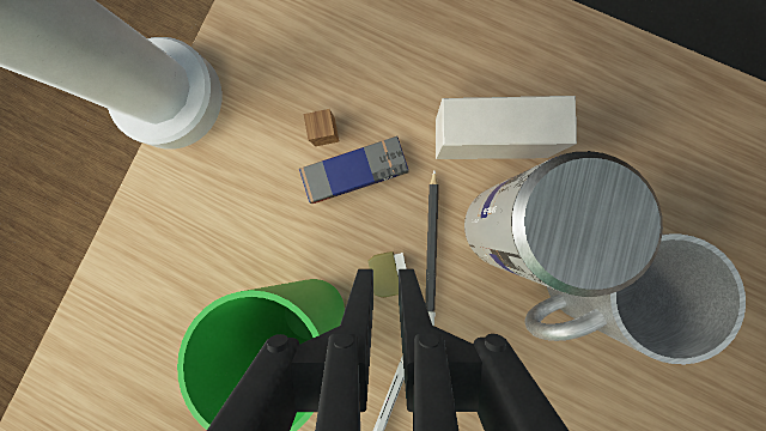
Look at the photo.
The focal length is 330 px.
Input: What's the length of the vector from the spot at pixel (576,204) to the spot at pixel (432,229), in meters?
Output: about 0.13 metres
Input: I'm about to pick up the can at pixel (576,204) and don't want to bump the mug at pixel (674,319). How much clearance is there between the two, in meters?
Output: about 0.01 metres
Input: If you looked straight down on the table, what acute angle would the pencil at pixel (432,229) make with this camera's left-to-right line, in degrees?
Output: about 88°
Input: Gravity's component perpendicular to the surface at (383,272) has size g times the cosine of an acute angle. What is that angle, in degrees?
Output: about 0°
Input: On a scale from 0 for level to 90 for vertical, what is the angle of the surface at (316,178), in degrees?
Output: about 0°
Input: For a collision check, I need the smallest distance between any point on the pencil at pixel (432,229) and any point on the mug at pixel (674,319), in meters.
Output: about 0.07 metres
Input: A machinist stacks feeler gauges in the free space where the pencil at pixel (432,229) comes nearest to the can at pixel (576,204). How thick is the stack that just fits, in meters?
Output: about 0.02 metres
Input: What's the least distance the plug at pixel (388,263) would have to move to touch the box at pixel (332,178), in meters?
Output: about 0.06 metres
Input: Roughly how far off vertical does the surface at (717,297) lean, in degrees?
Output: about 0°
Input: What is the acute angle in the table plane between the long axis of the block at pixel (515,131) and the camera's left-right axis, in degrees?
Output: about 0°
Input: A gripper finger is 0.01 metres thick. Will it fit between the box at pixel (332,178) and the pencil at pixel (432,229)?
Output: yes
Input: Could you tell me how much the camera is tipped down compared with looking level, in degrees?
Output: about 86°
